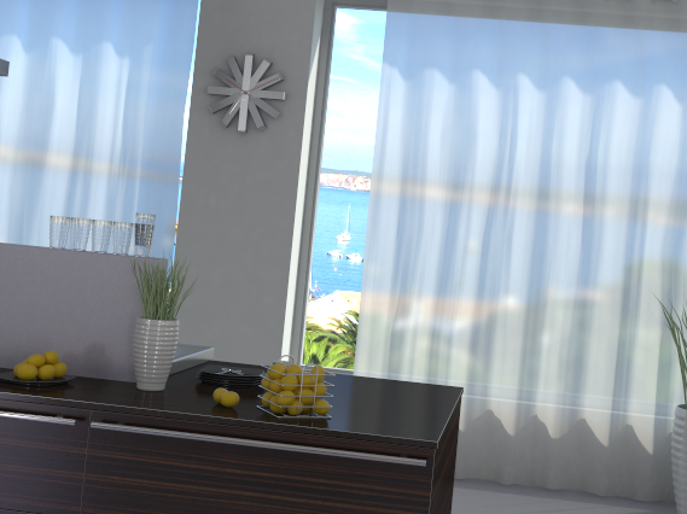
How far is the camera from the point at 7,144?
23.5 ft

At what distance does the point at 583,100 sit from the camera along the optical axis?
21.3 feet

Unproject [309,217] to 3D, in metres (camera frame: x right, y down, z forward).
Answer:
(-0.22, -0.26, 7.00)

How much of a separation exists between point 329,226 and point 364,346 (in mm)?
827

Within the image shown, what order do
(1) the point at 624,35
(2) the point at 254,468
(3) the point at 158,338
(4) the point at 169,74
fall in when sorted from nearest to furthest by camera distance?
(2) the point at 254,468, (3) the point at 158,338, (1) the point at 624,35, (4) the point at 169,74

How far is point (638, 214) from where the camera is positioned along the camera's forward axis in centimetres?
648

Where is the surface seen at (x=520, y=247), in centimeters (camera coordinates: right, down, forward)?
(110, -6, 657)

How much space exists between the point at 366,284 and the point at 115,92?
205 cm

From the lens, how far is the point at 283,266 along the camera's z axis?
6.77 metres

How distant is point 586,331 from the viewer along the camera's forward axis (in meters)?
6.56

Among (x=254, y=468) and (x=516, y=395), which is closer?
(x=254, y=468)

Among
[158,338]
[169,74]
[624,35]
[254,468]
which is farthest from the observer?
[169,74]

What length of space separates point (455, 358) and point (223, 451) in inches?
137

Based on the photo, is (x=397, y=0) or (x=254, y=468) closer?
(x=254, y=468)

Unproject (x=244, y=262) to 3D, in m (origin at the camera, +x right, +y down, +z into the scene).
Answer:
(-0.62, 0.03, 6.82)

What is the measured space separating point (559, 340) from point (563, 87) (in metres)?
1.57

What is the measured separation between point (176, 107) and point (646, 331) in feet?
10.8

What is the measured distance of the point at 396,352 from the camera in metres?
6.74

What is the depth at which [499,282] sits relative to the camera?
6.64 m

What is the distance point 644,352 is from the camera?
6.47m

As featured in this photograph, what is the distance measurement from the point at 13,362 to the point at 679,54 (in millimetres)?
4336

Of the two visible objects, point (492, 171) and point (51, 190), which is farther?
point (51, 190)

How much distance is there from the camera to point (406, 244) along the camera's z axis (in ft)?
22.0
